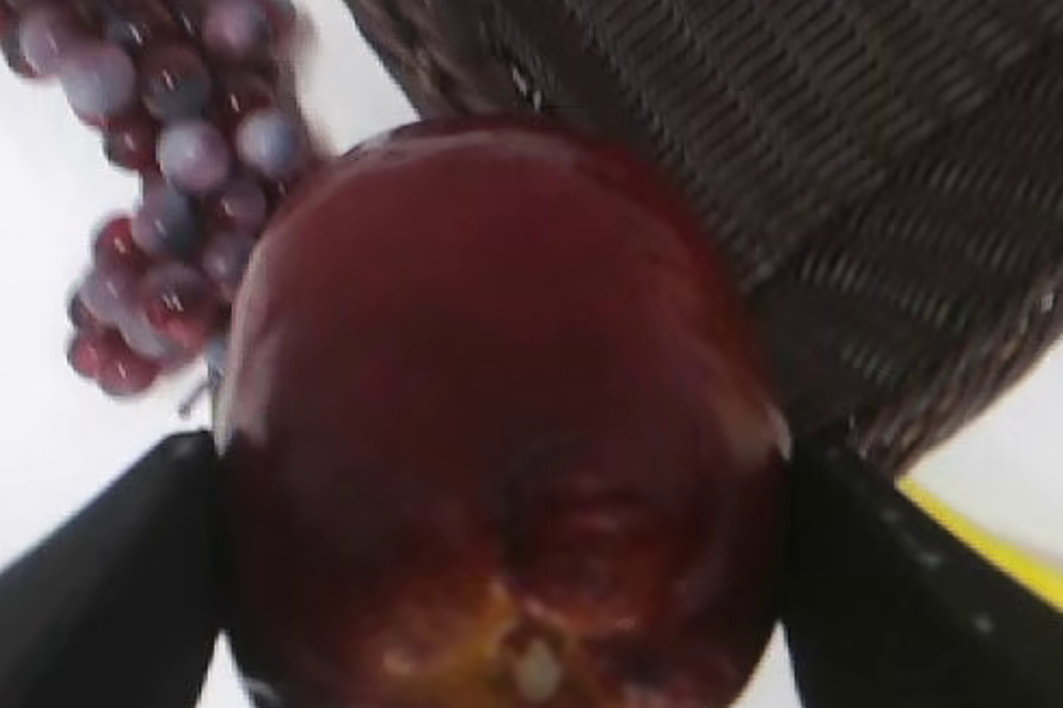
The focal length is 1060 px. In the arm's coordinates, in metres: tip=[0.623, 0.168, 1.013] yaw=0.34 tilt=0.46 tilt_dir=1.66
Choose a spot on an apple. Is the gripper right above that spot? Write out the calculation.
Apple: pixel (501, 460)
Spot straight below the gripper: (498, 509)
Error right in the picture ≈ -0.004 m
Error up in the picture ≈ 0.010 m
Picture right, in the arm's axes = (cos(yaw), sin(yaw)) = (cos(0.34), sin(0.34)) = (0.943, 0.333)
Picture up, in the arm's axes = (-sin(yaw), cos(yaw)) = (-0.333, 0.943)
Move = error right × picture right + error up × picture up = -0.004 × (0.943, 0.333) + 0.010 × (-0.333, 0.943) = (-0.007, 0.008) m
Target = tip + move = (0.623, 0.168) + (-0.007, 0.008) = (0.616, 0.176) m
Length of the move = √((-0.007)² + 0.008²) = 0.011 m
Lined up (within 0.02 m)? 0.011 < 0.02, so yes
